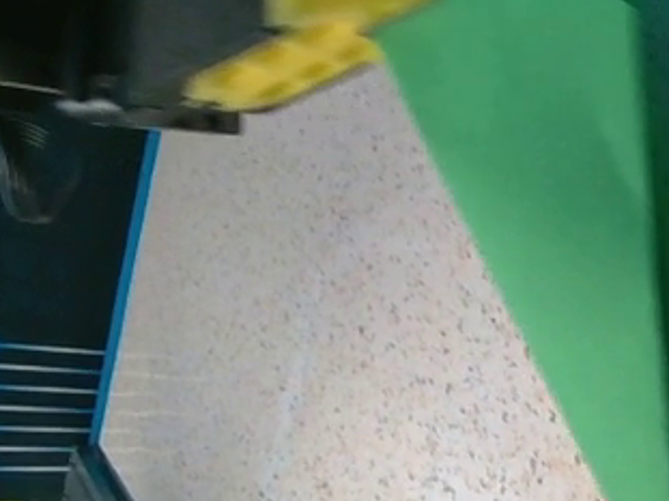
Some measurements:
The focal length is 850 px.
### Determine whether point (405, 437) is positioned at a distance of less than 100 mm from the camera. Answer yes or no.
No.

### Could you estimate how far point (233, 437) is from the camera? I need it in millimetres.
Approx. 499 mm.

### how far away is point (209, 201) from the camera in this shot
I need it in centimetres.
Approx. 59.6 cm.

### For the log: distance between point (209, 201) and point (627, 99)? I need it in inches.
Approx. 18.1 in.

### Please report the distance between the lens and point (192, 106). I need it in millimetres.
Approx. 200 mm.

